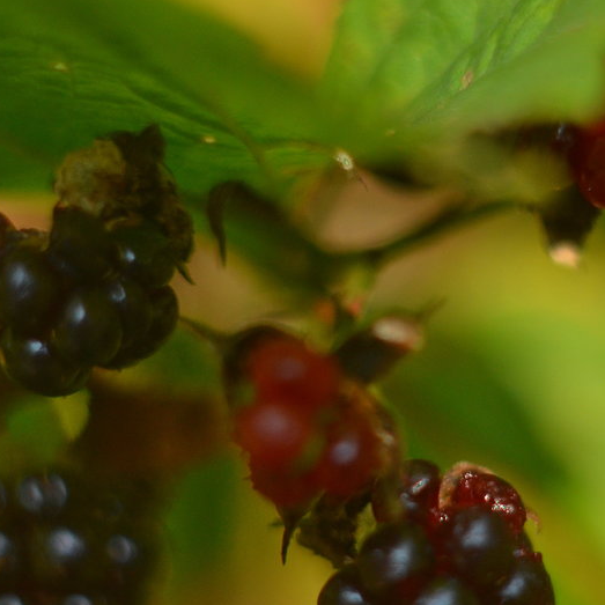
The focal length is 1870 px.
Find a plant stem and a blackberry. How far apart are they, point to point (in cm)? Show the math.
Plant stem: at (422, 234), depth ≈ 11.3 cm
Blackberry: at (73, 271), depth ≈ 9.4 cm
Difference in the image plane ≈ 1.8 cm
Depth difference = 11.3 - 9.4 = 1.9 cm
Straight-line distance = sqrt(difference in the image plane^2 + depth difference^2) = sqrt(1.8^2 + 1.9^2) = 2.6 cm
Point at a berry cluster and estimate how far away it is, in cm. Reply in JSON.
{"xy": [440, 588], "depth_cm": 9.2}
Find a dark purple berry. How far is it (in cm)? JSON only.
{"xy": [45, 560], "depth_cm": 10.9}
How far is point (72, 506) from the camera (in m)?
0.11
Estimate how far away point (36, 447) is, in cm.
11.9
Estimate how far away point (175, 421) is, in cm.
11.7
